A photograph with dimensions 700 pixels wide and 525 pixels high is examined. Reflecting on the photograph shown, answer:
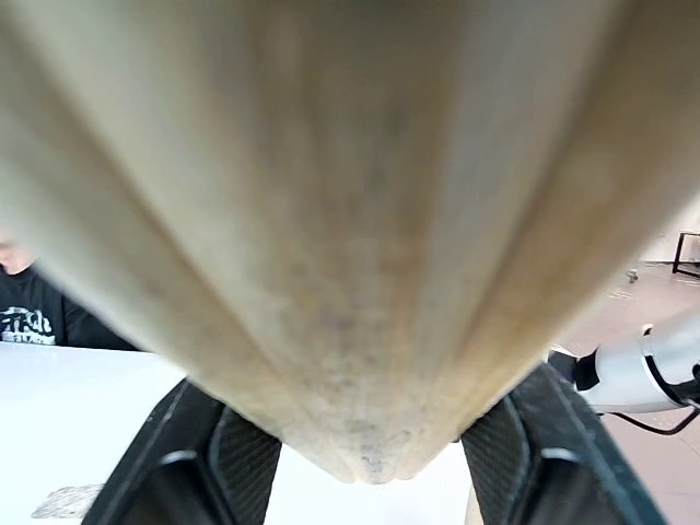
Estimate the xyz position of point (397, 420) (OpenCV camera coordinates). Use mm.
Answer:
(7, 27, 65)

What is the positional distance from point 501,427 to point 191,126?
67 mm

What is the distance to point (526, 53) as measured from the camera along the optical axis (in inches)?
1.35

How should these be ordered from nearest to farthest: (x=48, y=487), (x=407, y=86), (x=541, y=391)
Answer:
(x=407, y=86)
(x=541, y=391)
(x=48, y=487)

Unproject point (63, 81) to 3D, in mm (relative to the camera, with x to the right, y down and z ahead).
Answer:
(-35, -24, 38)

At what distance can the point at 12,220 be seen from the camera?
0.045 meters

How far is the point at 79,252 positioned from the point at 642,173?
0.077 m

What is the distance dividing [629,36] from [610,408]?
1.146 ft

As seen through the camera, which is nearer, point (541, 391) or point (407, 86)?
point (407, 86)

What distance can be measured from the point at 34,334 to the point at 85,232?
1028 mm

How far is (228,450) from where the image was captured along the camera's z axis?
0.192 ft

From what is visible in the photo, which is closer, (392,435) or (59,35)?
(59,35)

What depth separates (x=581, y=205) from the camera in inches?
1.72

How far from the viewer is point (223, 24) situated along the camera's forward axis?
3.3 cm

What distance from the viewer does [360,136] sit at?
0.037 meters

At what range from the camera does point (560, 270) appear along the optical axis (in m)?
0.049

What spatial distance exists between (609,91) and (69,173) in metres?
0.066

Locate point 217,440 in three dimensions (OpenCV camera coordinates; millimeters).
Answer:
(-24, 27, 57)

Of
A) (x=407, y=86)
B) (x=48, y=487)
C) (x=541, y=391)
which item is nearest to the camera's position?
(x=407, y=86)

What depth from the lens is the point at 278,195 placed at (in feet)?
0.134

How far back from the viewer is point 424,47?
1.31 inches

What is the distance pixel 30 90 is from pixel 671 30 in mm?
72
